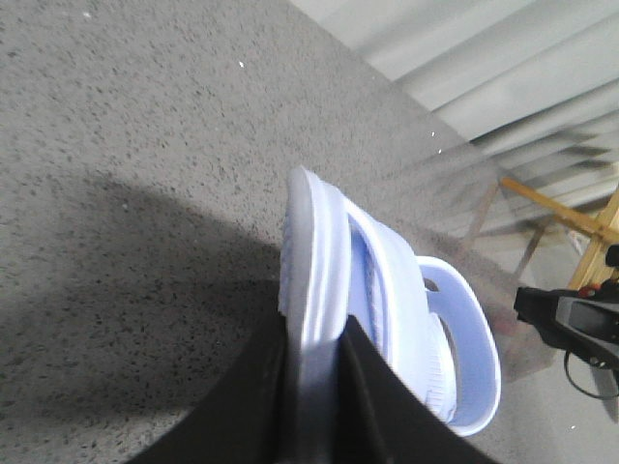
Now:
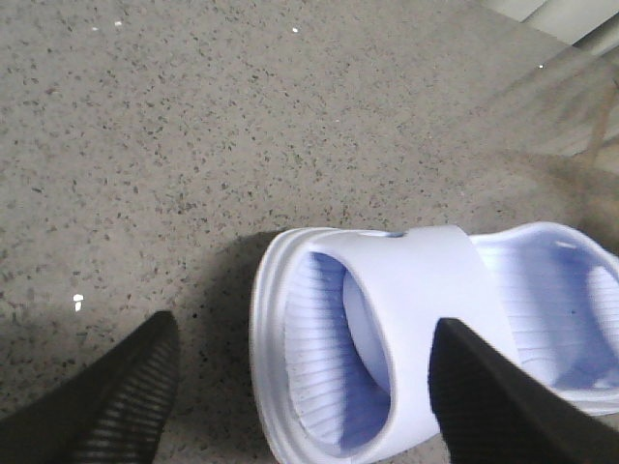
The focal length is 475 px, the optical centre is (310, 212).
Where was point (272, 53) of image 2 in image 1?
[217, 77]
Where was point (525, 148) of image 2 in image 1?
[415, 214]
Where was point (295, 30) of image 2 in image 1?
[241, 64]
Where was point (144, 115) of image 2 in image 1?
[92, 97]
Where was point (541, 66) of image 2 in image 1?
[439, 151]
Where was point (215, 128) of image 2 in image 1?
[153, 125]
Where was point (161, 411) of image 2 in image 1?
on the gripper
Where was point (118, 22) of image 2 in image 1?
[86, 13]
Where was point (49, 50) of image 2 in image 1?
[19, 19]
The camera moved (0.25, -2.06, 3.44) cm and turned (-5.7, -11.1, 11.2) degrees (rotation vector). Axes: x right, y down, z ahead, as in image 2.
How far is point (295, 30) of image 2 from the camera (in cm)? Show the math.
Same point in image 1: (241, 64)
Lens distortion: small
With the camera's turn undone = (241, 64) rotated by (5.7, 11.1, -11.2) degrees = (300, 21)
Shift in y = 21 - 30 = -9 px, too small to triangulate
Depth by eye ≈ 32.1 cm
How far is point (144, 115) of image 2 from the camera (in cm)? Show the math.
Same point in image 1: (92, 97)
Lens distortion: small
With the camera's turn undone = (92, 97) rotated by (5.7, 11.1, -11.2) degrees = (170, 90)
Shift in x = 170 - 144 = 26 px
Pixels from centre = 170 - 310 = -140 px
Depth = (focal length · move right - pixels from centre · move ahead) / shift = (475 · 0.25 - (-140) · 3.44) / 26 = (118.75 - (-481.6)) / 26 = 600.35 / 26 = 23.1 cm
